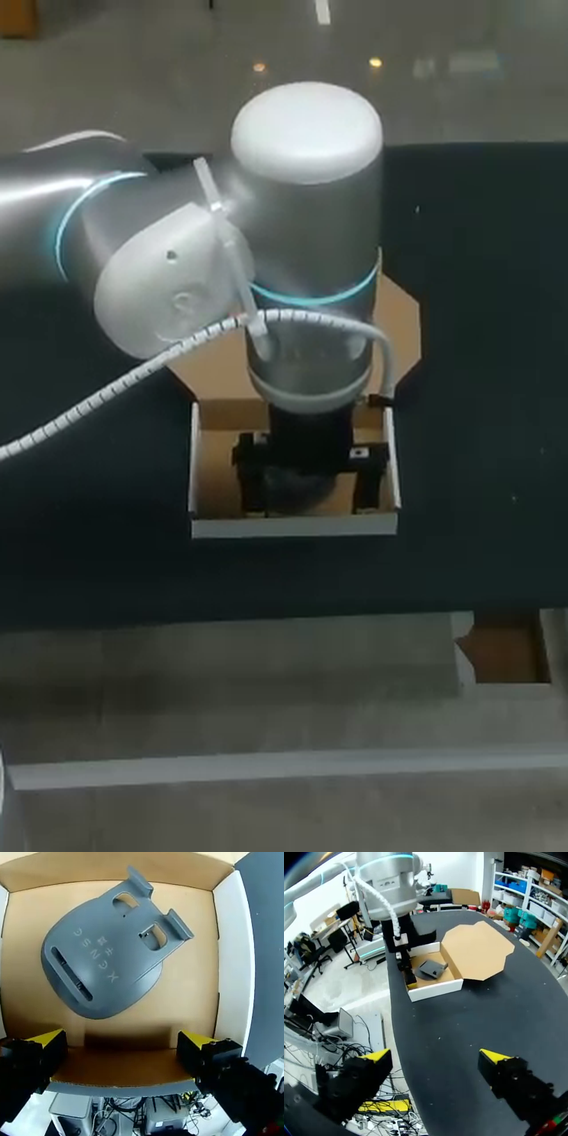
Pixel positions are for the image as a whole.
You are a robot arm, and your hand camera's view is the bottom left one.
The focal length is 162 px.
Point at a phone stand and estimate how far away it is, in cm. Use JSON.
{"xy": [102, 959], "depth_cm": 9.0}
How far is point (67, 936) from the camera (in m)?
0.09
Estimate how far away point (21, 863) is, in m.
0.07
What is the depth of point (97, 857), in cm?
8.2
